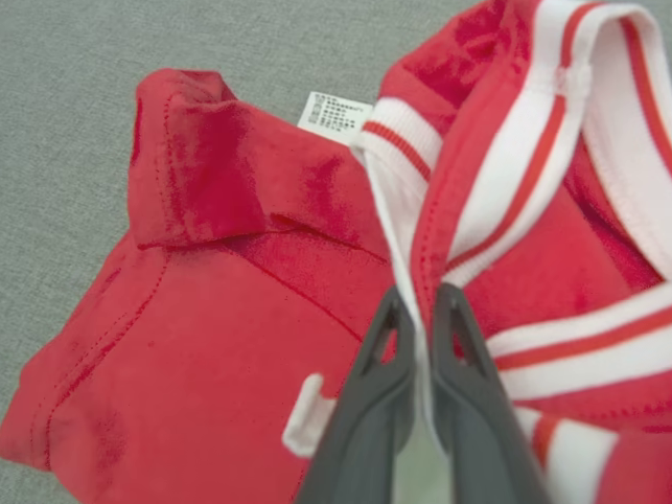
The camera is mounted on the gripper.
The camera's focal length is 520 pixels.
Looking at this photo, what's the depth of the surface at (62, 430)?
Approx. 7.5 inches
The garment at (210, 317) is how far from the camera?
Approx. 7.7 inches
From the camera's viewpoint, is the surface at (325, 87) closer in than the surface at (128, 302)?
No
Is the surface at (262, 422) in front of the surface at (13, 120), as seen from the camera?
Yes
